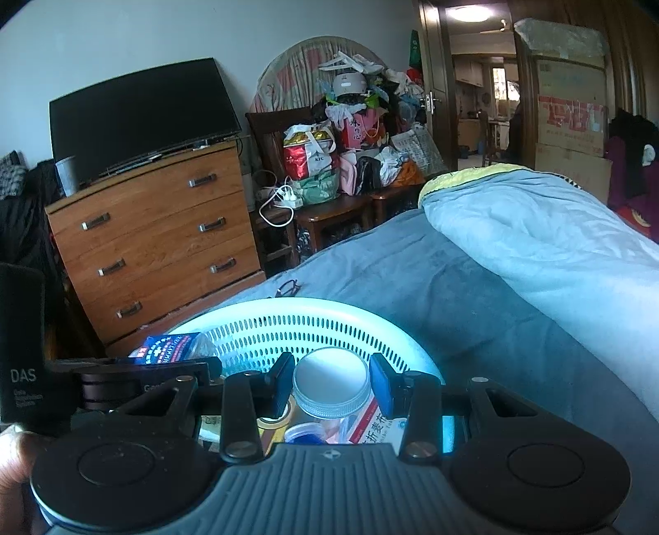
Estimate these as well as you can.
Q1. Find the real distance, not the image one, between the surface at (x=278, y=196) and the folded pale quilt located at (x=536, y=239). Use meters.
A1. 1.188m

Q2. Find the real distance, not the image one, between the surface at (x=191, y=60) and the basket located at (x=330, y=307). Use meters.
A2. 1.569m

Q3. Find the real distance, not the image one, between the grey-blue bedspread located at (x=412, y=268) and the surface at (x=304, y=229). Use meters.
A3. 0.870m

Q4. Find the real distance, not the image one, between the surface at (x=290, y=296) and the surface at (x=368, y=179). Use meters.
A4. 1.221m

